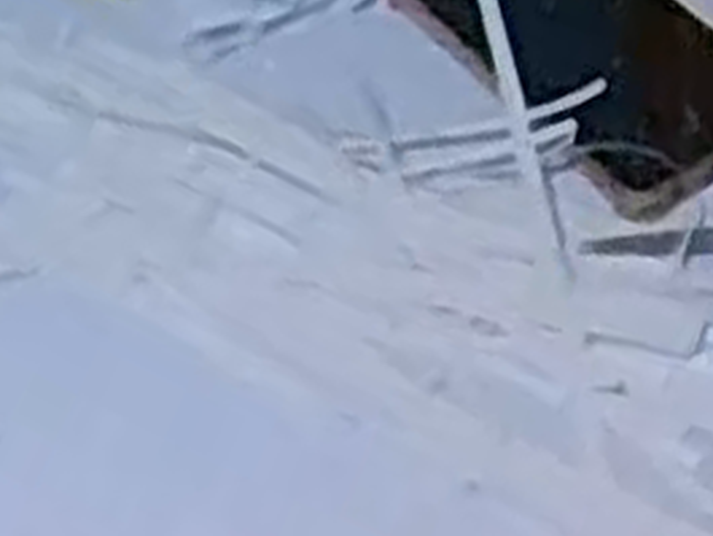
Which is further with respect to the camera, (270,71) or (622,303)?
(270,71)

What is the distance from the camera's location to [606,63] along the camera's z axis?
664 millimetres

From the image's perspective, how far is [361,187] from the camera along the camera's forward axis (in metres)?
0.657

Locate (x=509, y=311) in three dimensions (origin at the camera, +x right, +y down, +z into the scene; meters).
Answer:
(0.049, 0.014, 0.610)

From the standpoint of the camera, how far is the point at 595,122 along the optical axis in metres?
0.659

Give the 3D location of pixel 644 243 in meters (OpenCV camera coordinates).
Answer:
(0.097, -0.008, 0.633)

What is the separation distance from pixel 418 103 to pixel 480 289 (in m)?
0.092

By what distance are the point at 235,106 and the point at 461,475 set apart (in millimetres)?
177

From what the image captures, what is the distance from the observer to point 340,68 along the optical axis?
692 millimetres

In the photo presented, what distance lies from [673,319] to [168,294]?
16.8cm

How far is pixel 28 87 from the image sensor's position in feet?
2.348

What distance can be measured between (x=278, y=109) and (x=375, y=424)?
0.449 feet

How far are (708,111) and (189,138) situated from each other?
183 mm

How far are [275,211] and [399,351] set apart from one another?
7.4 cm

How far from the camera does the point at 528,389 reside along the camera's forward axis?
59.3 centimetres

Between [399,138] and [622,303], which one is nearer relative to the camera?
[622,303]

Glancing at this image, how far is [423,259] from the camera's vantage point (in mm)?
632

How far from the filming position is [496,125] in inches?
26.29

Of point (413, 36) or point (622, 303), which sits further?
point (413, 36)

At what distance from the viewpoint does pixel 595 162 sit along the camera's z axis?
2.143 feet

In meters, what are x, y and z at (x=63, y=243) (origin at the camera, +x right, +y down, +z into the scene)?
(-0.098, -0.008, 0.664)
